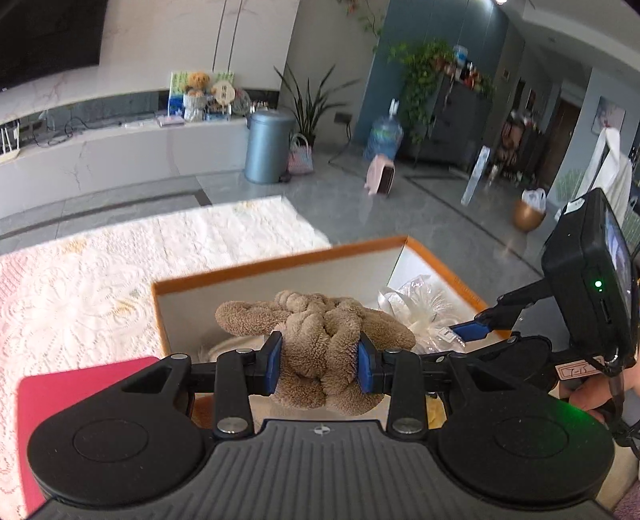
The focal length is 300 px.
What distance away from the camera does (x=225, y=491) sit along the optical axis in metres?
0.042

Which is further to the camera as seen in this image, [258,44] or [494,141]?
[494,141]

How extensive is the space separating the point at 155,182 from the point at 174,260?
132.2 cm

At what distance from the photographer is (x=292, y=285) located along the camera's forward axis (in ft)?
0.965

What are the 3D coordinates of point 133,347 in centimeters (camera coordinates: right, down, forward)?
(-20.5, 8.7, 27.0)

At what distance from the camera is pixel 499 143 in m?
3.543

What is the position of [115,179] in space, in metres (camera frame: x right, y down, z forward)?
(-1.088, -0.462, 1.254)

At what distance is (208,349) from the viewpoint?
0.278 m

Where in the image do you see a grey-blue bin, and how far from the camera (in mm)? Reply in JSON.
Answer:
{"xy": [266, 146], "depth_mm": 1486}

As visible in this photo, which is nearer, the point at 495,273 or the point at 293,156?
the point at 495,273

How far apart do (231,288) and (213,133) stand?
150.3 centimetres

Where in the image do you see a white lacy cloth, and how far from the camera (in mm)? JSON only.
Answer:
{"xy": [100, 280], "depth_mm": 324}

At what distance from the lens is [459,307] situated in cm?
30.4

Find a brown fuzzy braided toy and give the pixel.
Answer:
(320, 340)

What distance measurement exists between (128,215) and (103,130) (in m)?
0.570

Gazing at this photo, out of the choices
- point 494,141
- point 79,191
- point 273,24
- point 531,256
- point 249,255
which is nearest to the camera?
point 249,255

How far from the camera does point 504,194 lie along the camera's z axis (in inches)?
113.79

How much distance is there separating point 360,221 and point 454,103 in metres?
1.798

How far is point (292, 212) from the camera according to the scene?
566 mm

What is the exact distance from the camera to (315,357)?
0.432 feet
